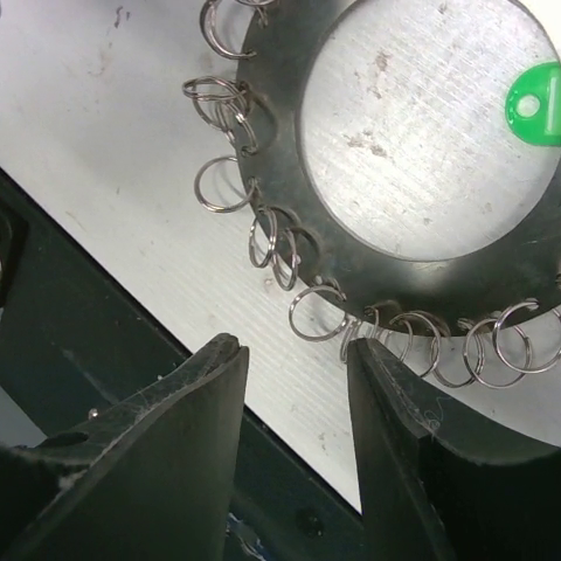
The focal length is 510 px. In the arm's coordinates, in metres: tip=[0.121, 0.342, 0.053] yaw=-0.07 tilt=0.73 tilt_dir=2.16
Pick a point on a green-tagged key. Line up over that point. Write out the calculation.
Green-tagged key: pixel (537, 108)
Spot straight below the gripper: (356, 295)
Gap right in the picture ≈ 0.053 m
Gap up in the picture ≈ 0.066 m
Picture right, in the arm's axes = (cos(yaw), sin(yaw)) = (cos(-0.07), sin(-0.07)) = (0.998, -0.070)
Picture up, in the arm's axes = (-sin(yaw), cos(yaw)) = (0.070, 0.998)
Move = gap right × picture right + gap up × picture up = 0.053 × (0.998, -0.070) + 0.066 × (0.070, 0.998) = (0.058, 0.062) m
Target = tip + move = (0.121, 0.342) + (0.058, 0.062) = (0.179, 0.404) m
Distance to move = √(0.058² + 0.062²) = 0.085 m
Already lined up (within 0.02 m)? 0.085 ≥ 0.02, so no
